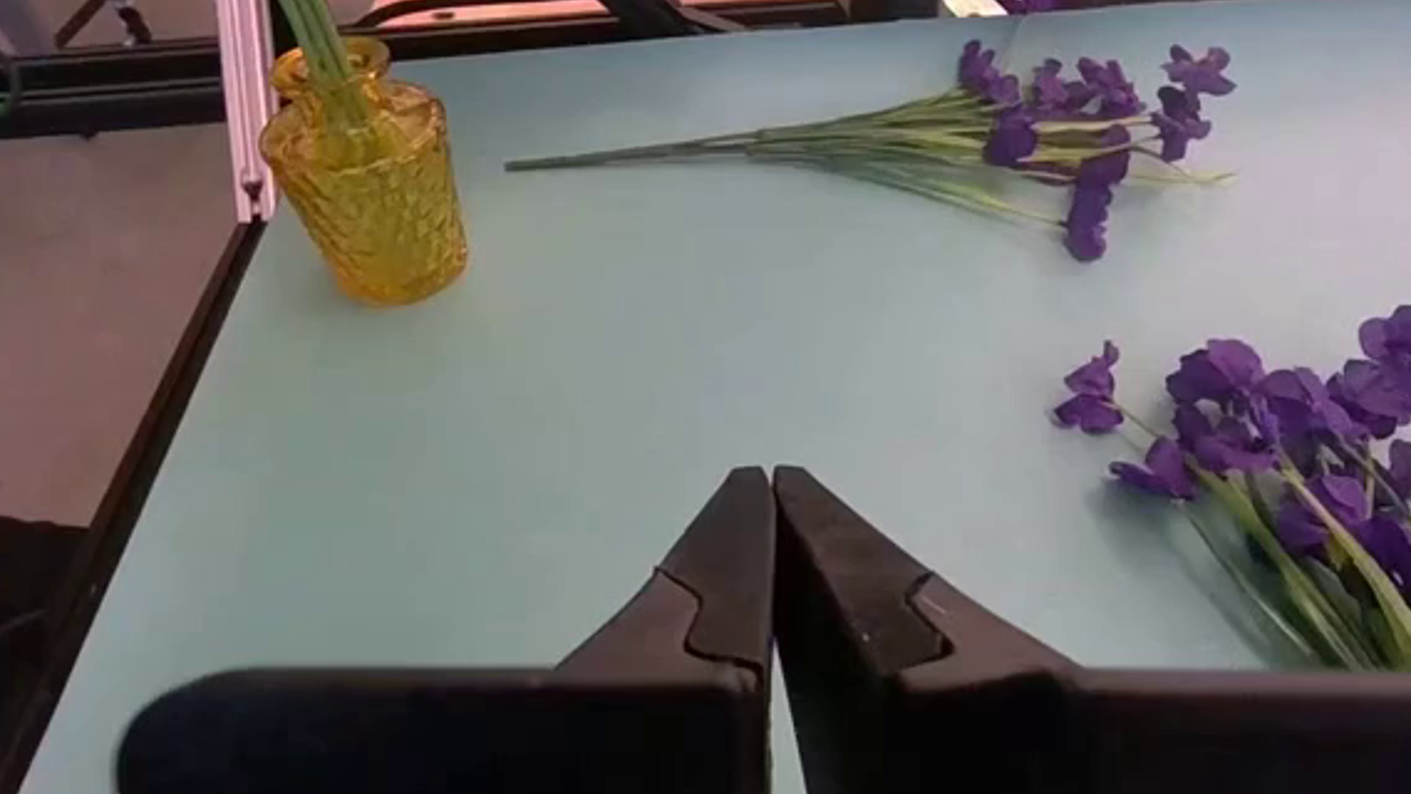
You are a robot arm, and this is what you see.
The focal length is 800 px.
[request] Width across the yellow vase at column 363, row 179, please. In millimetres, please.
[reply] 68 millimetres
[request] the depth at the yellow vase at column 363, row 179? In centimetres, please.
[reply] 31.5 centimetres
